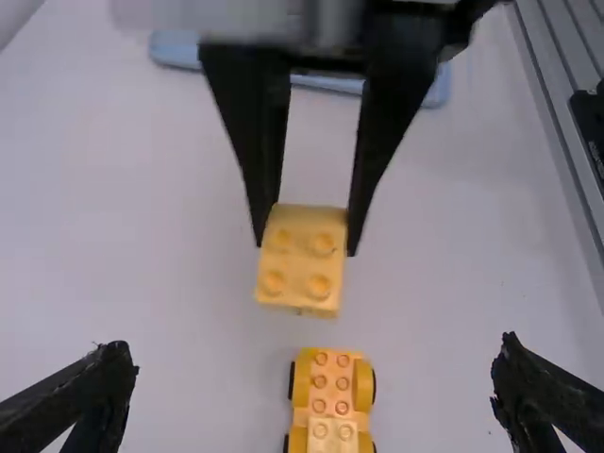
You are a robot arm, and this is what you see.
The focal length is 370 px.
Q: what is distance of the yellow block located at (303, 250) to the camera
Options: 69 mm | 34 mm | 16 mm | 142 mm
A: 142 mm
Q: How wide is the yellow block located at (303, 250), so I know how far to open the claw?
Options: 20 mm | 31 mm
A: 31 mm
